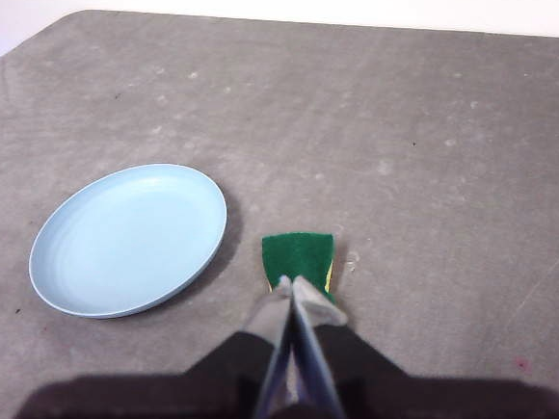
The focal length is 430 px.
Question: i need the depth for the surface at (295, 238)
Answer: 398 mm

Question: How far is the surface at (210, 9) from me, looking through this camera?
Answer: 843 mm

Question: Next, the distance between the surface at (168, 210) and the surface at (210, 9).
Answer: 521 mm

Question: Estimate how far from the lens the surface at (455, 35) is.
Answer: 671 mm

Question: Distance of the surface at (273, 221) from the lens?
Answer: 467 mm

Question: Estimate how far from the lens the surface at (373, 64) is.
Answer: 649 mm

Question: What distance is the surface at (317, 220) from the camera at?
Answer: 457 mm

Question: What is the distance between the camera and the surface at (168, 210)?
Answer: 494 mm

